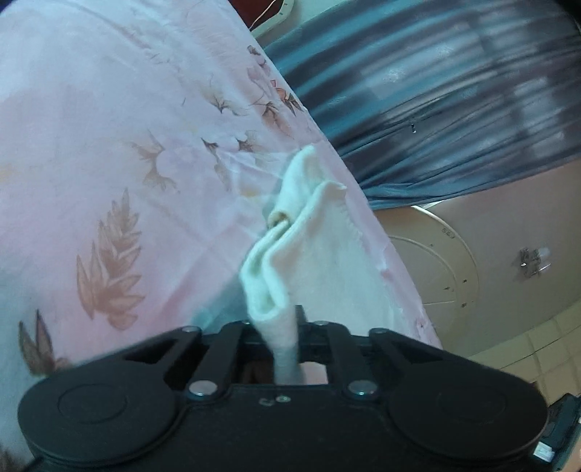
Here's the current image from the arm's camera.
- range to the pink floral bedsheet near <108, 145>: 7.7 centimetres
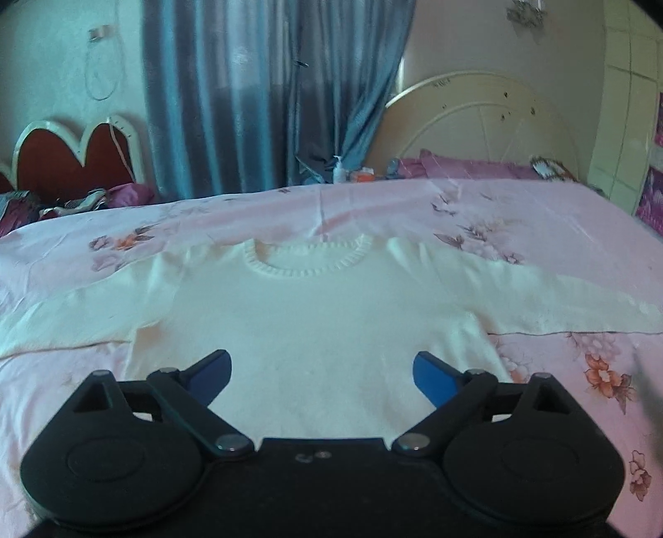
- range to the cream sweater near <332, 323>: 31.0 centimetres
